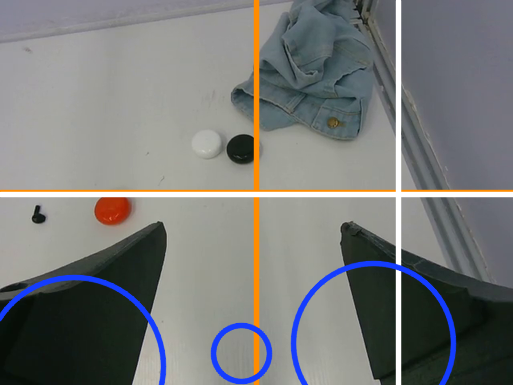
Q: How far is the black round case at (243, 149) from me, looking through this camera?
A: 46.7cm
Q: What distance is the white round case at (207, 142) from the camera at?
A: 48.1cm
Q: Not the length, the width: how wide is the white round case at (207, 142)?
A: 4.9cm
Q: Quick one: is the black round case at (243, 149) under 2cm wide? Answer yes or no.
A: no
